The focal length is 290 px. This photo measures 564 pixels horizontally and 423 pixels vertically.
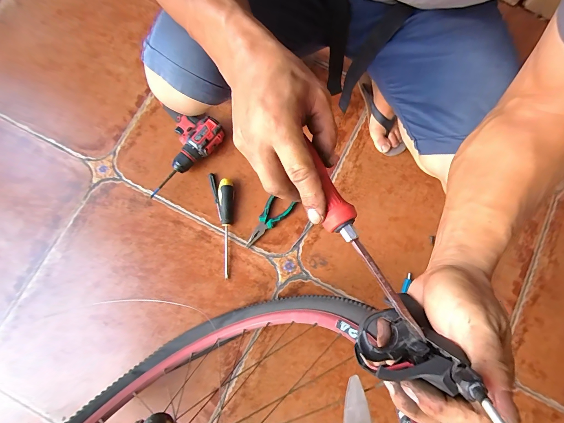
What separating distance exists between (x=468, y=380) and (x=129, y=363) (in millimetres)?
633

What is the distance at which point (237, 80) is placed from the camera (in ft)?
0.775

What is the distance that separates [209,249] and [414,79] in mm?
503

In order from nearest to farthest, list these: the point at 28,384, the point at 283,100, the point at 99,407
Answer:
1. the point at 283,100
2. the point at 99,407
3. the point at 28,384

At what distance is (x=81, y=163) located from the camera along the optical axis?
0.650m

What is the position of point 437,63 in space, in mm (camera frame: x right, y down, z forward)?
(210, -199, 389)

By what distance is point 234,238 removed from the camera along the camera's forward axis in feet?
2.124

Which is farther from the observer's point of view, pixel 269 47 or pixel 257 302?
pixel 257 302

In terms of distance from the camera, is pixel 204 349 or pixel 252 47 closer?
pixel 252 47

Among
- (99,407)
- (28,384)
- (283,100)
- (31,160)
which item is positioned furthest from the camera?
(31,160)

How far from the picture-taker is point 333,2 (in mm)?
420

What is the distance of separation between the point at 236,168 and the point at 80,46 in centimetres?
55.5

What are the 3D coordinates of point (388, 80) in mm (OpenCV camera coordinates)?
(165, -203, 448)

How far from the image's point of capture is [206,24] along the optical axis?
247 mm

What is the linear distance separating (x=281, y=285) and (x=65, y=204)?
51.2 cm

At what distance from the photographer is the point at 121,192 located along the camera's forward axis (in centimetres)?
65.2

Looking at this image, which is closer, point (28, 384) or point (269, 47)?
point (269, 47)

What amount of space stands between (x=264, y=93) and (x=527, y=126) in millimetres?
245

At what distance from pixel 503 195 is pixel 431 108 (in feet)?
0.607

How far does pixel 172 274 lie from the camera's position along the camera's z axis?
628 mm

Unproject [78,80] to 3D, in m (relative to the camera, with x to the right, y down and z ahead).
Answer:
(-0.488, -0.315, 0.691)

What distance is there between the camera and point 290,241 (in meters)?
0.654

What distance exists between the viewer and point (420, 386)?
18.1 cm
